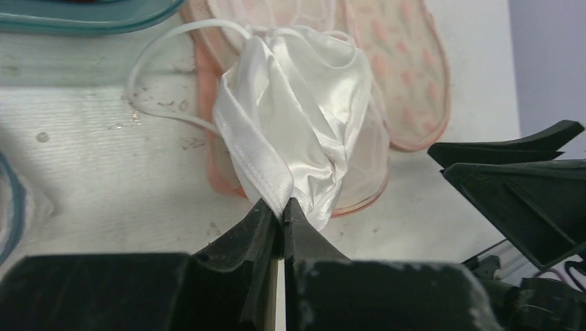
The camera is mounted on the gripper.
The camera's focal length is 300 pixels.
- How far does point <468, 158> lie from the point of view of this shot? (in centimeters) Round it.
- 27 centimeters.
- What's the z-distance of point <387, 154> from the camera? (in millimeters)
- 348 millimeters.
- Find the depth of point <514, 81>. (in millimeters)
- 582 millimeters.
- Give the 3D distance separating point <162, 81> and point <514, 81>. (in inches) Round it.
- 26 inches.
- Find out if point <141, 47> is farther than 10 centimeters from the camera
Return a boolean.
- True
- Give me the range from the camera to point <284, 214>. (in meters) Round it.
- 0.13 meters.
